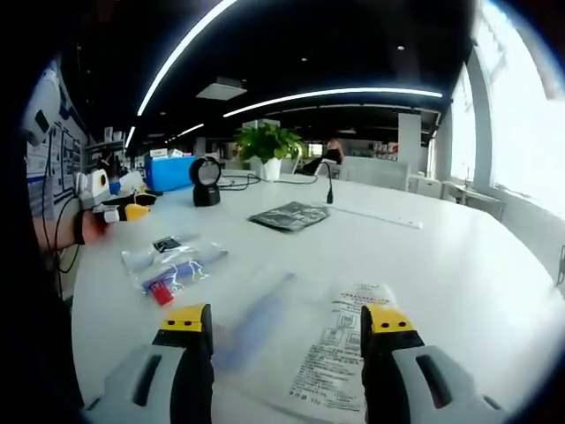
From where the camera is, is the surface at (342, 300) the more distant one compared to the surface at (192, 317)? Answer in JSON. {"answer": true}
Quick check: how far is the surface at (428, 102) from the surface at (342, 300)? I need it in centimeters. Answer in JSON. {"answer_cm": 516.8}
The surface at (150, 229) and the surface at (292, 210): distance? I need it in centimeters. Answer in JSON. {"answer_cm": 32.7}
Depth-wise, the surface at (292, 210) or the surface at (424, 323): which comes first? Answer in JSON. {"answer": "surface at (424, 323)"}
